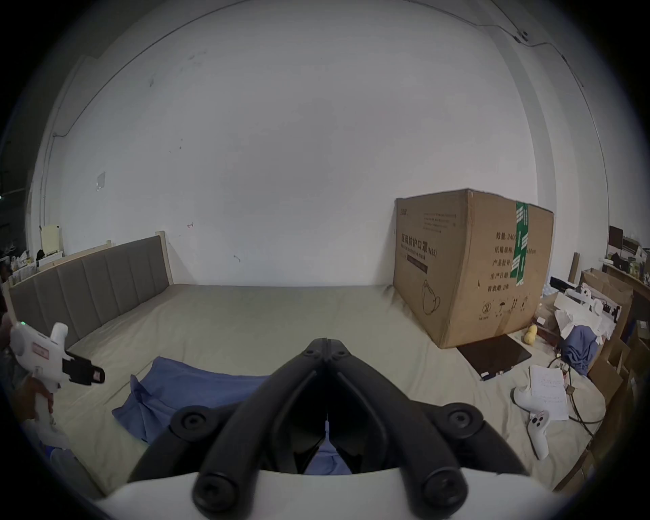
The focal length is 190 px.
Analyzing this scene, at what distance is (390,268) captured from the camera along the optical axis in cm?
108.3

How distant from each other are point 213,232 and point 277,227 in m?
0.412

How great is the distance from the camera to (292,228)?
1034 millimetres

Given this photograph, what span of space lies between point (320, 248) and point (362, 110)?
2.746 feet

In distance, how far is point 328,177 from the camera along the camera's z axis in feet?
3.167

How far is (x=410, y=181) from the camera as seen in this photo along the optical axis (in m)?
0.954

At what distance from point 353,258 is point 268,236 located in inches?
19.29

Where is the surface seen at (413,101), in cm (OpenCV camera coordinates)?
(53.4, -95.4, 81.4)

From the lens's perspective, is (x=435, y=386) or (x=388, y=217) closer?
(x=435, y=386)

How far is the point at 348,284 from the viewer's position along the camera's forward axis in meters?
1.105

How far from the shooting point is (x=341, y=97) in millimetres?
839

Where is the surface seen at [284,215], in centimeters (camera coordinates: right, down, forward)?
(-21.7, -24.3, 101.7)

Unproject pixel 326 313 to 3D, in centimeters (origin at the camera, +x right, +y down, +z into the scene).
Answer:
(0.6, 21.9, 77.9)

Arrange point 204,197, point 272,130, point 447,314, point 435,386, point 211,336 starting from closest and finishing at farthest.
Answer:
point 435,386, point 447,314, point 211,336, point 272,130, point 204,197

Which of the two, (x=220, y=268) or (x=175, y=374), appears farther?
(x=220, y=268)

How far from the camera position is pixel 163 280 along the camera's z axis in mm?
1010

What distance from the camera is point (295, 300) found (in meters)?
0.907

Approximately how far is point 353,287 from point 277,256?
463 mm

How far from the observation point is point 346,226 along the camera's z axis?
1.029 m

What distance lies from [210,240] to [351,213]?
86.5cm

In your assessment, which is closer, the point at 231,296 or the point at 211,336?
the point at 211,336

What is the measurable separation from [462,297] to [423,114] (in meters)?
1.060

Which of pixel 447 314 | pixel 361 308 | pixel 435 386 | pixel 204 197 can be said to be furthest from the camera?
pixel 204 197
